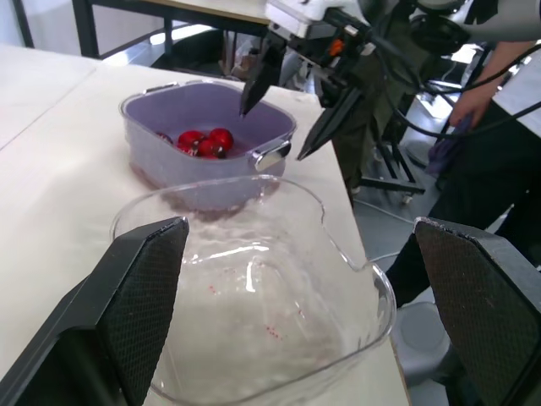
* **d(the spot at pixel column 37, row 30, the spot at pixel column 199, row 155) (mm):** 1083
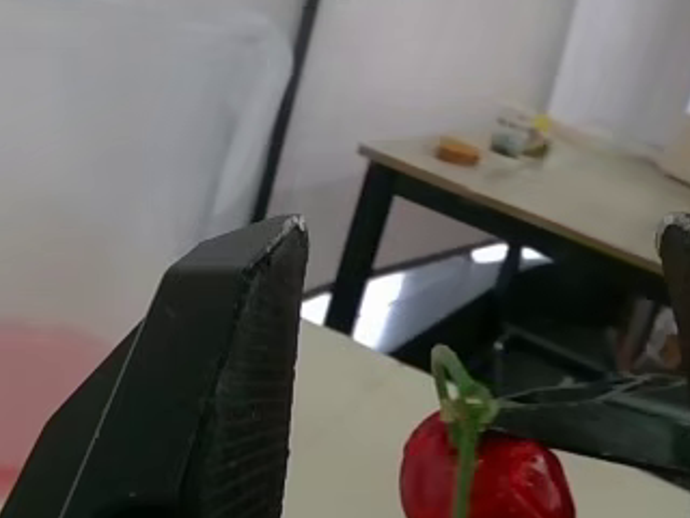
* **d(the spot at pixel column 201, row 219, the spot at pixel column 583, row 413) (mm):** 371
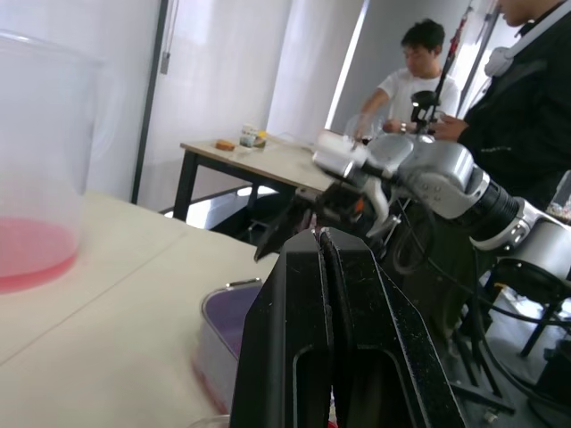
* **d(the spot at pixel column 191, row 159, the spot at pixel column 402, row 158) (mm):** 971
